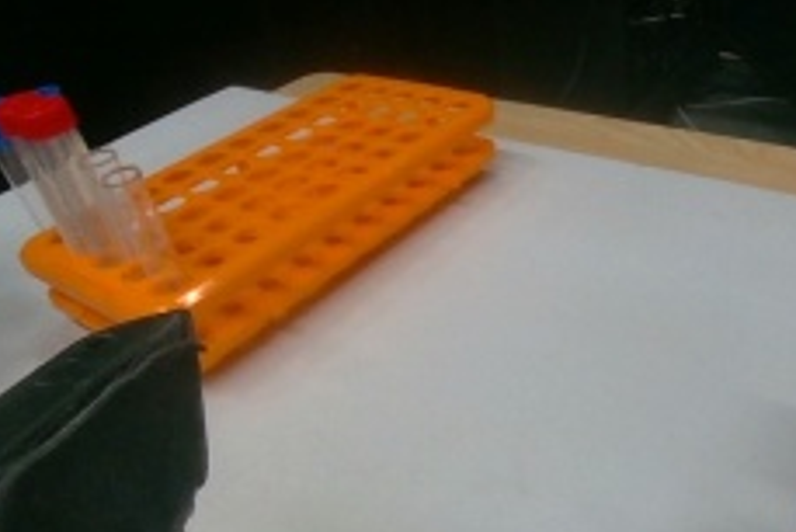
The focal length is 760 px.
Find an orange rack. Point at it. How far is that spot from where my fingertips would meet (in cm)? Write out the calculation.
Where the fingertips would meet: pixel (552, 342), depth ~ 11.2 cm
Orange rack: pixel (290, 199), depth ~ 37.3 cm
Forward = object depth - fingertip depth = 37.3 - 11.2 = 26.1 cm
Right of the fingertips ~ -10.9 cm
Down from the fingertips ~ -5.5 cm
Distance = sqrt(forward**2 + right**2 + down**2) = sqrt(26.1**2 + (-10.9)**2 + (-5.5)**2) = 28.8 cm
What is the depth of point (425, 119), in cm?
44.0
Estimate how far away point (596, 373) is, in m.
0.317
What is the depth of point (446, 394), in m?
0.317
